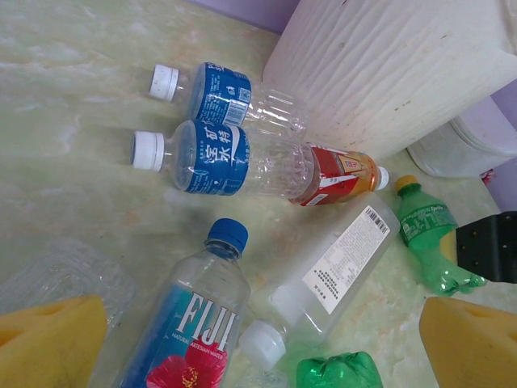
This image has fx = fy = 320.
| move to the blue-capped bottle at <186, 347> in tool frame | 43 millimetres to the left; 92 millimetres down; 45 millimetres forward. |
| end effector lateral offset to the green bottle at <424, 216> | 191 millimetres to the right. |
| end effector to the green bottle at <424, 216> axial | 250 millimetres. |
